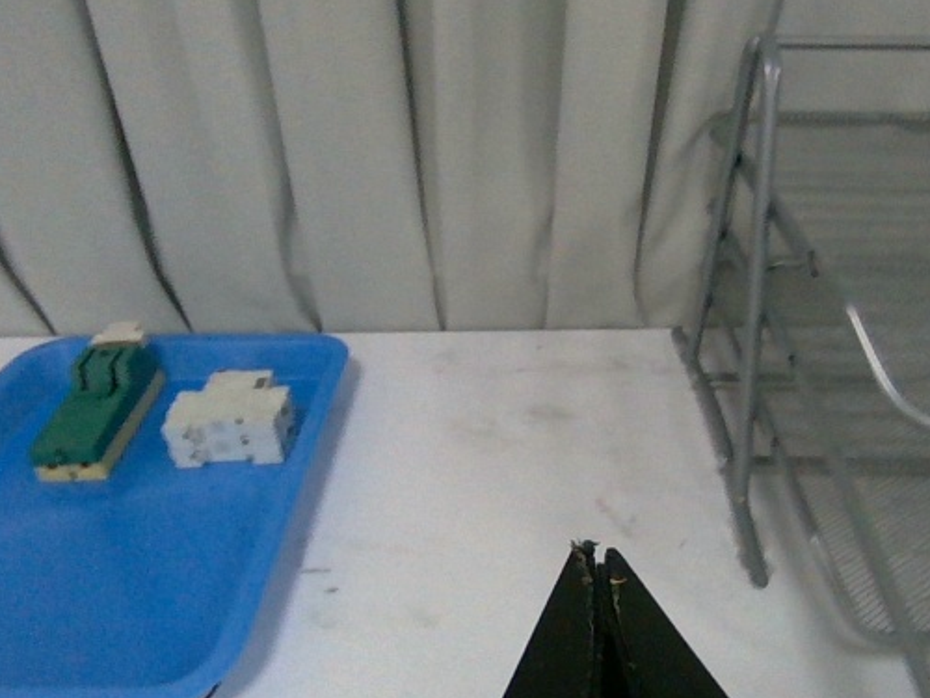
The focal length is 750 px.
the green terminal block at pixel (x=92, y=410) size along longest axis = 12.4 cm.
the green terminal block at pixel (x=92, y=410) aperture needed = 5.5 cm.
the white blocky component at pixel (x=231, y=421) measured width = 8.3 cm.
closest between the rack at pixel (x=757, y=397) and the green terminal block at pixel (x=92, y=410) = The rack.
